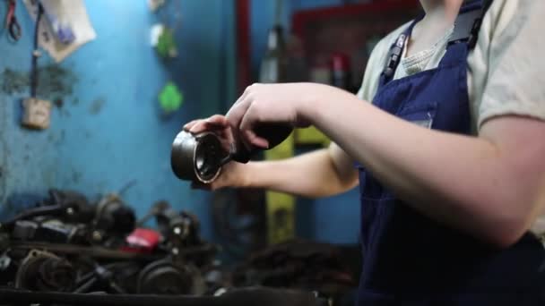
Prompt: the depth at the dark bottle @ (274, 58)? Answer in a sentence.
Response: The range from the camera to the dark bottle @ (274, 58) is 280 cm.

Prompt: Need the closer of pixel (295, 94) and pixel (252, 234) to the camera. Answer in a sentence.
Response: Of pixel (295, 94) and pixel (252, 234), the camera is closer to pixel (295, 94).

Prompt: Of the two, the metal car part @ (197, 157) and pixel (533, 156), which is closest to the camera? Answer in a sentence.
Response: Of the metal car part @ (197, 157) and pixel (533, 156), the one in front from the camera's view is pixel (533, 156).

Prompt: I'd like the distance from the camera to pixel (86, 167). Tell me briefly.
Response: The distance between the lens and pixel (86, 167) is 192 cm.

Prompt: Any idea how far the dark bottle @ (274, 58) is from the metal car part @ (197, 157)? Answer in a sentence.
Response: A straight line from the dark bottle @ (274, 58) to the metal car part @ (197, 157) would be 144 cm long.

